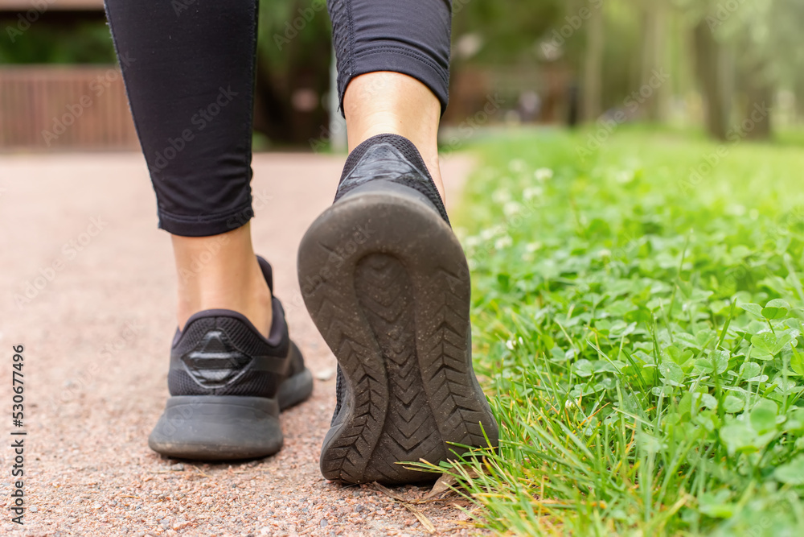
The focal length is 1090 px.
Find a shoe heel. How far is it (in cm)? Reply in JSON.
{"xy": [217, 427], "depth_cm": 72.8}
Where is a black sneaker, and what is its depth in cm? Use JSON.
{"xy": [392, 320], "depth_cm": 62.6}
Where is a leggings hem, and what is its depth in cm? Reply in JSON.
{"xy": [399, 66], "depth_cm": 67.8}
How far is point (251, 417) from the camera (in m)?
0.745
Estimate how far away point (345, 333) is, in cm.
62.7
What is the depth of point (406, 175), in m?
0.632
